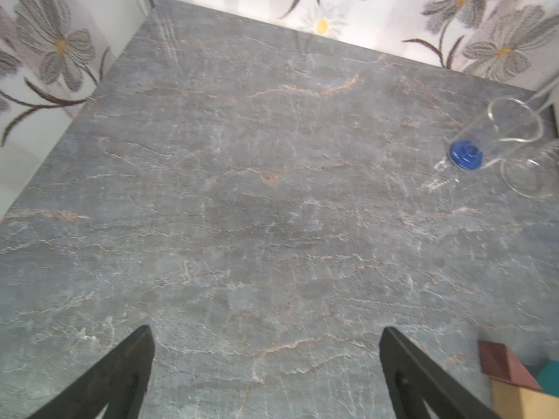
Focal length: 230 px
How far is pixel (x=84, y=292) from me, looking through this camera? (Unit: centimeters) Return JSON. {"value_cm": 22.7}
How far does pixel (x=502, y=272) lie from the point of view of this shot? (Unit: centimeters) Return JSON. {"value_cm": 28.3}
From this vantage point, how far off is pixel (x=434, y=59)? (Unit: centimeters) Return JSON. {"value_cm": 41.7}
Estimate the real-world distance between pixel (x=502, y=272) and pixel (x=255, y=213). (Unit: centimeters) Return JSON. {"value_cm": 28.7}
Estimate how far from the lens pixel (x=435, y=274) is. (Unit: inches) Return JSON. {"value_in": 10.8}
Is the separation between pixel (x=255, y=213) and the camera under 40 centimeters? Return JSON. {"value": true}
